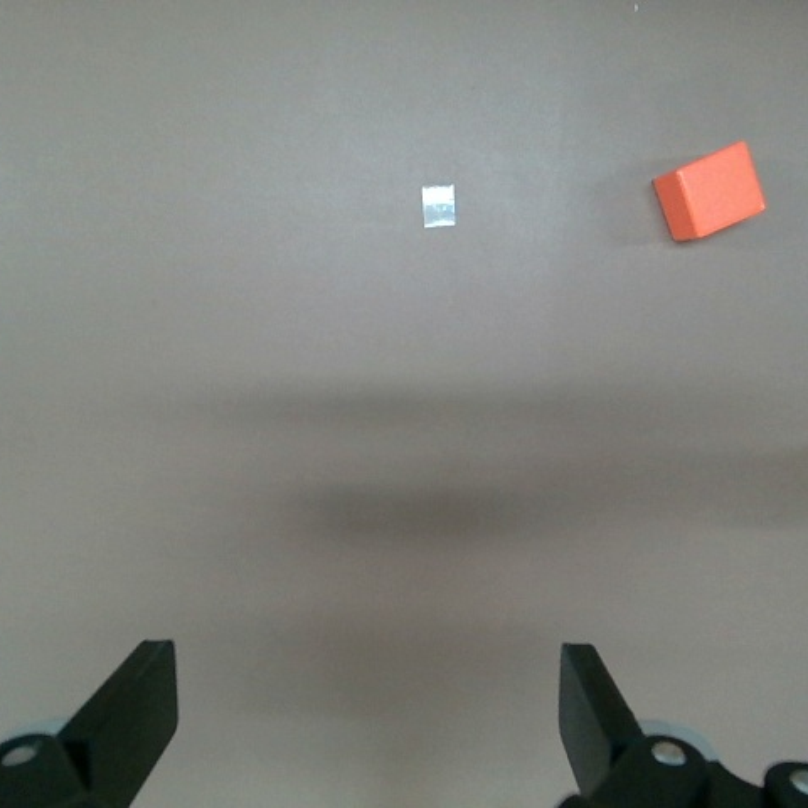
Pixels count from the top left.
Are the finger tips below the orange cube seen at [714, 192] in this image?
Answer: Yes.
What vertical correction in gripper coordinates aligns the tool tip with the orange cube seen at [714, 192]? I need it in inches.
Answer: In the end effector's frame, the vertical correction needed to align with the orange cube seen at [714, 192] is 7.3 inches up.
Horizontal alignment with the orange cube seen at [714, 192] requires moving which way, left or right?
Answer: Looks like right.
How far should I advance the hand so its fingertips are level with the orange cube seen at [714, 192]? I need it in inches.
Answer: The orange cube seen at [714, 192] is 11.7 inches ahead.
